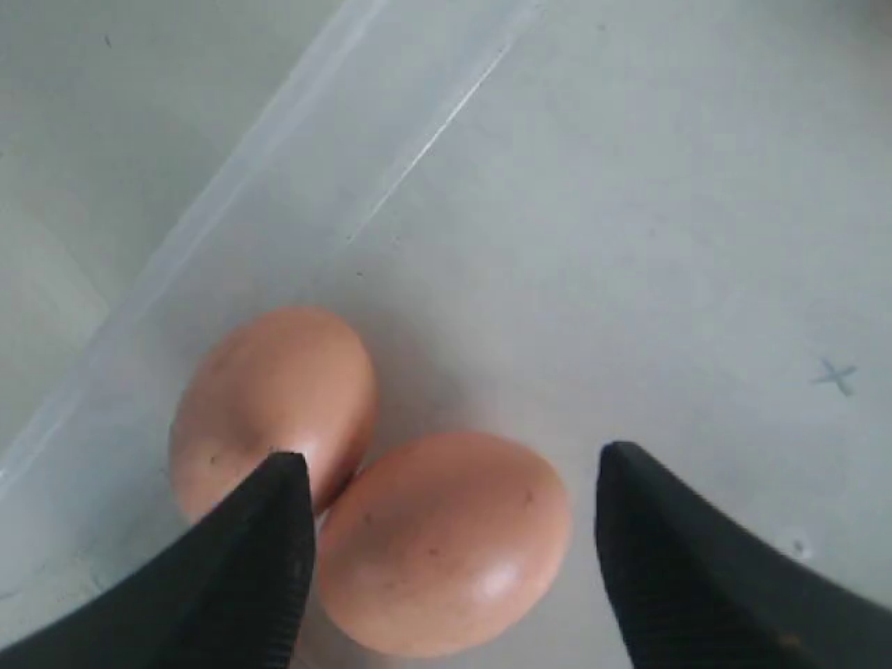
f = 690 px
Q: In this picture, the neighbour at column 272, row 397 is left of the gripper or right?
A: left
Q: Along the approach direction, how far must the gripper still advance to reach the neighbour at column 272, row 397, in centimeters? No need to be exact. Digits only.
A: 2
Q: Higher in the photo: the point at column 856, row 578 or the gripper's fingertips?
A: the gripper's fingertips
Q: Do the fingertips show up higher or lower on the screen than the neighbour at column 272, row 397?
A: lower
